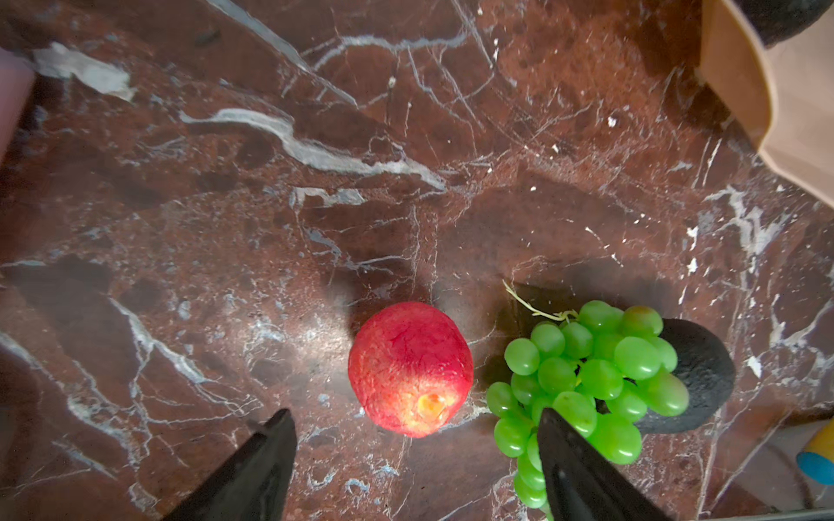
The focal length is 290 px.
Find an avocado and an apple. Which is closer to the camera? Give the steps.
Avocado: pixel (703, 374), depth ≈ 16.3 cm
Apple: pixel (411, 367), depth ≈ 12.3 cm
Comparison: 12.3 < 16.3
Answer: apple
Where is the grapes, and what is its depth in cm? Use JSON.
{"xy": [586, 383], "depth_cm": 15.1}
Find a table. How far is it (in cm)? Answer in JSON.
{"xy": [180, 225], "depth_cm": 13.7}
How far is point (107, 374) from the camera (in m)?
0.141
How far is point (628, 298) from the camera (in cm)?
21.1
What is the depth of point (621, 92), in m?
0.179
